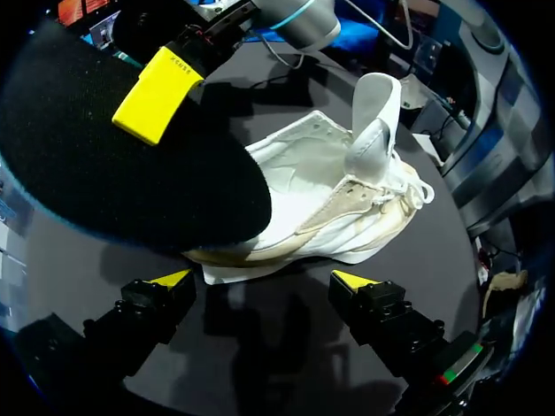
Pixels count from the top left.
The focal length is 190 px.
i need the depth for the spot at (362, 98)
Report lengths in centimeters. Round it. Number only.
10
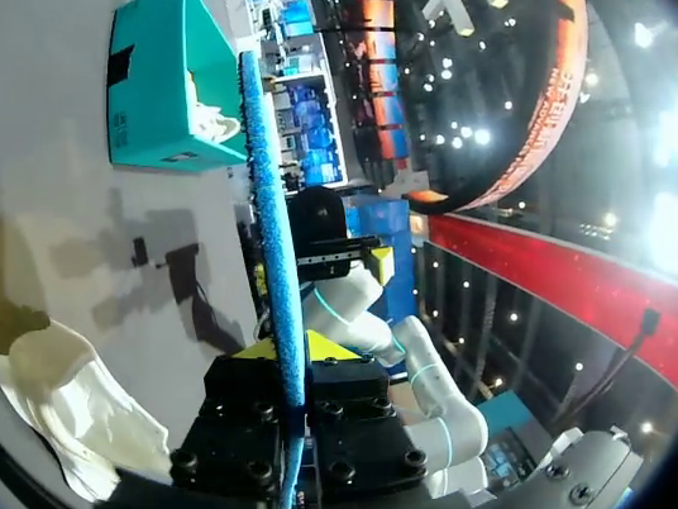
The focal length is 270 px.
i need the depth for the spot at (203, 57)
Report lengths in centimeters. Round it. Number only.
46
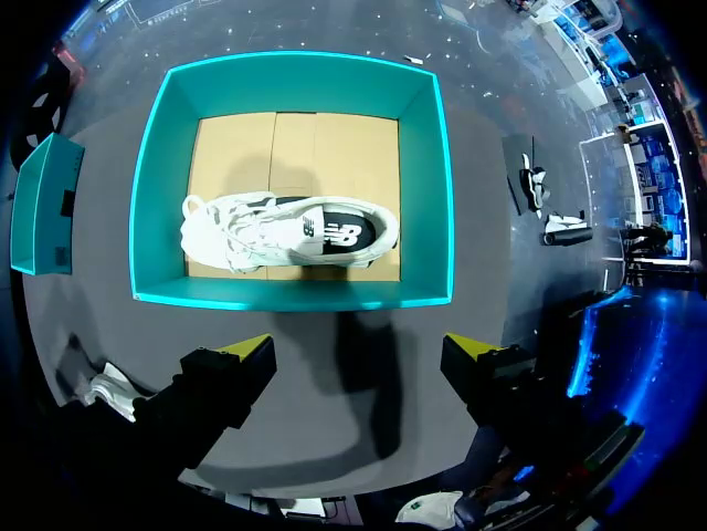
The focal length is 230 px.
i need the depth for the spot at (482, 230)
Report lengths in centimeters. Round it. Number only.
42
